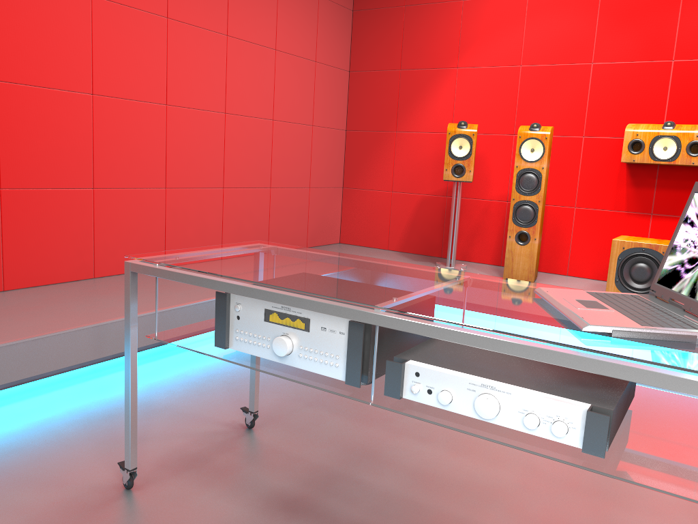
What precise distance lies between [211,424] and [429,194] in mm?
3186

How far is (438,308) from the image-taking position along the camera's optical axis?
123 centimetres

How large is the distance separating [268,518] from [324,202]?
3.74 metres

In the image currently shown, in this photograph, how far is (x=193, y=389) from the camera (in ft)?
8.29

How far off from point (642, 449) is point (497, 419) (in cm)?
27

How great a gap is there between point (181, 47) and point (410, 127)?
201 centimetres

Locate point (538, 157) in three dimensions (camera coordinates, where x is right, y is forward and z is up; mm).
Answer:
(1232, 3924, 675)

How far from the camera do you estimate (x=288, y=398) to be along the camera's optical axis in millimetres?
2497

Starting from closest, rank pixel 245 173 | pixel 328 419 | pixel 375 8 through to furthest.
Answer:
1. pixel 328 419
2. pixel 245 173
3. pixel 375 8

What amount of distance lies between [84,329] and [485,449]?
164 cm

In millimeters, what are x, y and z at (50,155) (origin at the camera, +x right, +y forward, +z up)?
(-1520, 3074, 539)

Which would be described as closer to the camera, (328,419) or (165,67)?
(328,419)

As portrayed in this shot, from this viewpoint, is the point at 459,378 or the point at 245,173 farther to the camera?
the point at 245,173

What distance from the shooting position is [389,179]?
5.14 meters

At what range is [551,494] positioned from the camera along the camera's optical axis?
1868 mm

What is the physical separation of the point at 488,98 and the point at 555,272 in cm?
141

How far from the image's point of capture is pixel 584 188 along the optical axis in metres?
4.30

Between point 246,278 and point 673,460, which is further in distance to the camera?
point 246,278

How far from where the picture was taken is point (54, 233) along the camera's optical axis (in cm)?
315

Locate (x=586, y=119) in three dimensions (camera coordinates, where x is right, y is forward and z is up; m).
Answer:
(1.67, 4.25, 1.00)

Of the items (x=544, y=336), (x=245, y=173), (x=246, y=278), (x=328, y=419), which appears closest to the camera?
(x=544, y=336)

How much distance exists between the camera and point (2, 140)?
2.87 m

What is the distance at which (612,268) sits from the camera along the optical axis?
3685mm
